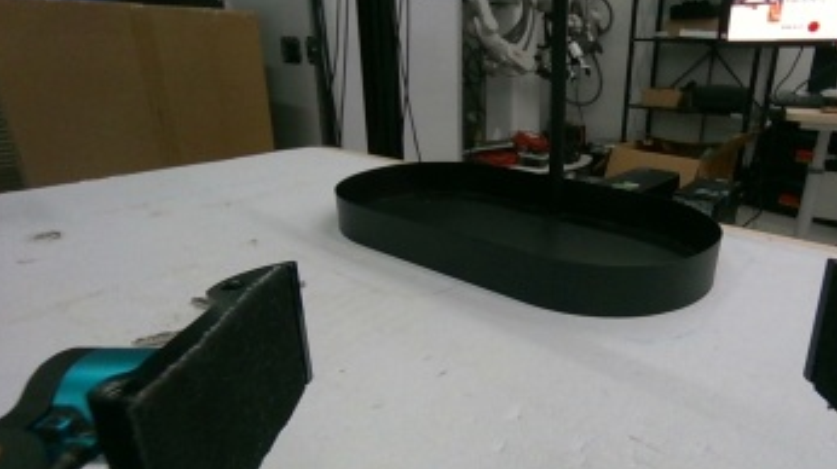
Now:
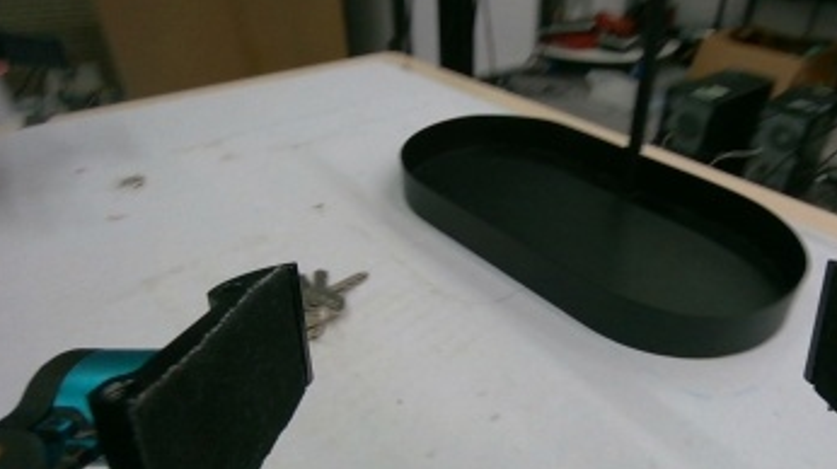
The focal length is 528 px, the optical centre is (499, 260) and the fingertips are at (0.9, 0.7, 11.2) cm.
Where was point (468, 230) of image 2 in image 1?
[406, 240]
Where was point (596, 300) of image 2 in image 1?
[535, 273]
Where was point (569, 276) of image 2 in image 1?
[507, 256]
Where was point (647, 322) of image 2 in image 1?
[587, 284]
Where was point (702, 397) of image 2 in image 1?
[646, 342]
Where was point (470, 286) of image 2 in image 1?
[410, 285]
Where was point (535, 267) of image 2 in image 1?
[474, 256]
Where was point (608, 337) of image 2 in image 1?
[550, 309]
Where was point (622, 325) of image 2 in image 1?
[563, 293]
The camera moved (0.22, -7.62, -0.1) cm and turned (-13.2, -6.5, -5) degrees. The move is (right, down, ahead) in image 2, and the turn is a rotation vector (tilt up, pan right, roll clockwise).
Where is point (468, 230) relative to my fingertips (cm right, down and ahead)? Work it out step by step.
Match in image 1: (406, 240)
Lens distortion: small
With the camera's turn undone = (406, 240) rotated by (13.2, 6.5, 5) degrees = (472, 110)
Disparity in y = 110 - 230 = -120 px
Pixels from centre = 110 - 260 = -150 px
Depth = (focal length * move down - pixels from centre * move ahead) / disparity = (528 * (-7.62) - (-150) * (-0.1)) / (-120) = (-4023.36 - 15) / (-120) = -4038.36 / (-120) = 33.7 cm
Right of the camera = (x - centre x) * depth / focal length = (468 - 499) * 33.7 / 528 = -2.0 cm
Down from the camera = (y - centre y) * depth / focal length = (230 - 260) * 33.7 / 528 = -1.9 cm
From the fingertips = (right, down, depth) - fingertips = (-2.0, -1.9, 33.7) - (0.9, 0.7, 11.2) = (-2.9, -2.6, 22.5) cm
Would closing now pinch that exact spot? no
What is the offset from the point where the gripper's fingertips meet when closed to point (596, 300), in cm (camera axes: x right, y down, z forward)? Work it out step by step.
Match in image 1: (535, 273)
Lens distortion: small
With the camera's turn undone = (535, 273) rotated by (13.2, 6.5, 5) degrees = (602, 155)
Disparity in y = 155 - 300 = -145 px
Pixels from centre = 155 - 260 = -105 px
Depth = (focal length * move down - pixels from centre * move ahead) / disparity = (528 * (-7.62) - (-105) * (-0.1)) / (-145) = (-4023.36 - 10.5) / (-145) = -4033.86 / (-145) = 27.8 cm
Right of the camera = (x - centre x) * depth / focal length = (596 - 499) * 27.8 / 528 = 5.1 cm
Down from the camera = (y - centre y) * depth / focal length = (300 - 260) * 27.8 / 528 = 2.1 cm
From the fingertips = (right, down, depth) - fingertips = (5.1, 2.1, 27.8) - (0.9, 0.7, 11.2) = (4.2, 1.4, 16.6) cm
Would closing now pinch that exact spot? no
